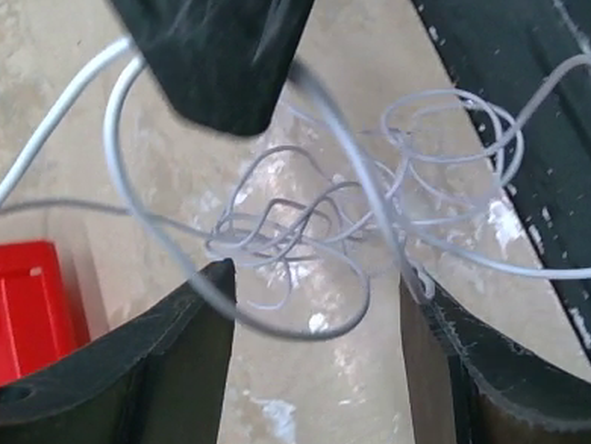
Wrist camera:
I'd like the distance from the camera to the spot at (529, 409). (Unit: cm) Looks like 6.5 centimetres.
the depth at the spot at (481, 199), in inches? 10.8 inches or so.
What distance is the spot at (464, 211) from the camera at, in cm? Roughly 27.7 centimetres from the viewpoint.
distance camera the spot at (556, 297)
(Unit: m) I'd estimate 0.260 metres.
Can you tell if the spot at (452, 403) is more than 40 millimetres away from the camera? yes
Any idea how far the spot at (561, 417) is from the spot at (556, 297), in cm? Approximately 21.9 centimetres.
